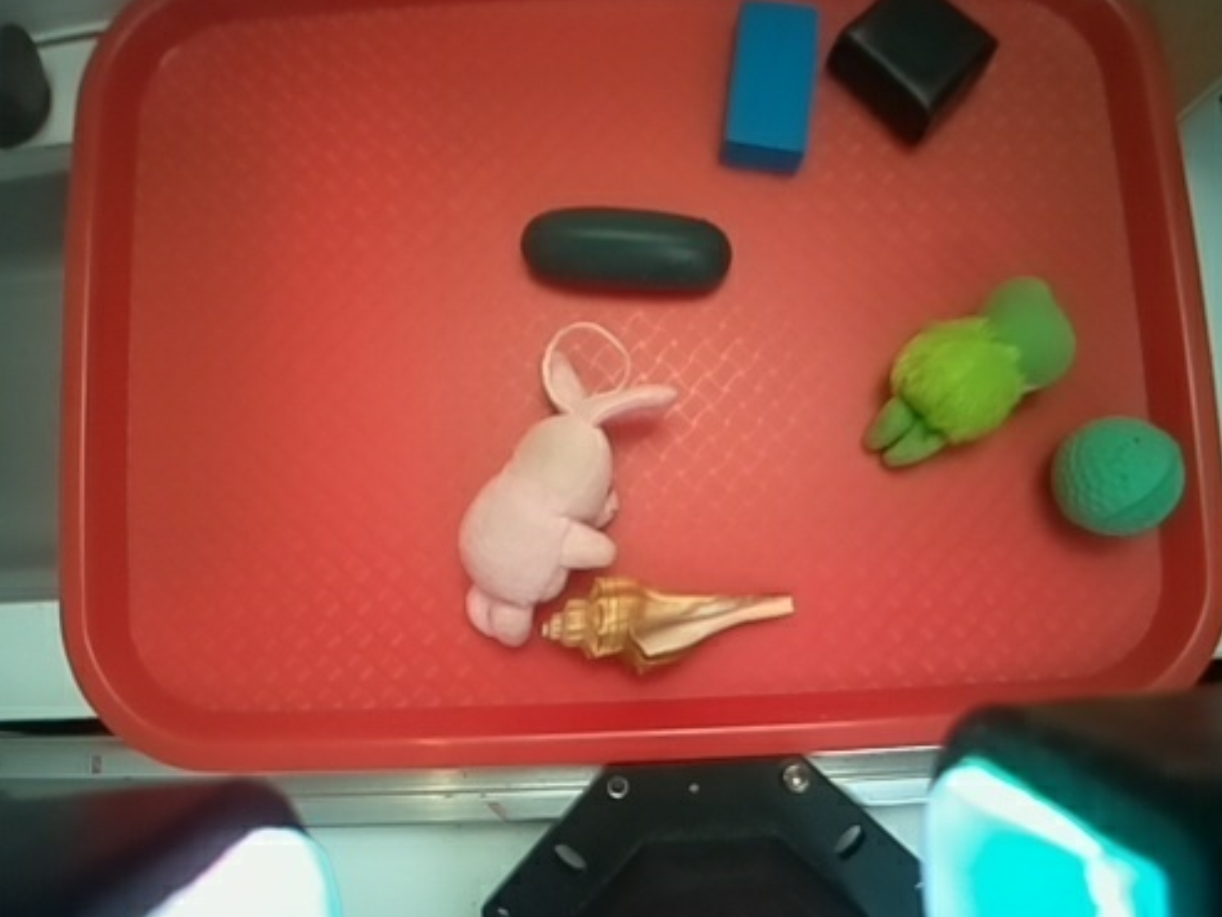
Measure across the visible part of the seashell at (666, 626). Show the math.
Physical size: about 2.5 cm
Edges: (662, 665), (670, 593)
Apparent size = sqrt((670 - 662)^2 + (665 - 593)^2) = 72 px
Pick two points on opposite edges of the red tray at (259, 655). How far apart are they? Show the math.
Physical size: about 40.6 cm
Edges: (65, 362), (1202, 327)
Apparent size = sqrt((1202 - 65)^2 + (362 - 327)^2) = 1138 px
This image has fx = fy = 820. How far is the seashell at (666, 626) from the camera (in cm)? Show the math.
Depth = focal length * physical size / apparent size = 820 * 2.5 / 72 = 28.5 cm
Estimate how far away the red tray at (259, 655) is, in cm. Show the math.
Depth = focal length * physical size / apparent size = 820 * 40.6 / 1138 = 29.3 cm
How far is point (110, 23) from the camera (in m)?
0.28
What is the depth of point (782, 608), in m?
0.28
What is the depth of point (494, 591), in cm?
26.1
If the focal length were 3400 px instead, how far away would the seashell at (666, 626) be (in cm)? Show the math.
Depth = focal length * physical size / apparent size = 3400 * 2.5 / 72 = 118.1 cm
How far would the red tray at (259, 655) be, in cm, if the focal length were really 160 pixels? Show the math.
Depth = focal length * physical size / apparent size = 160 * 40.6 / 1138 = 5.7 cm
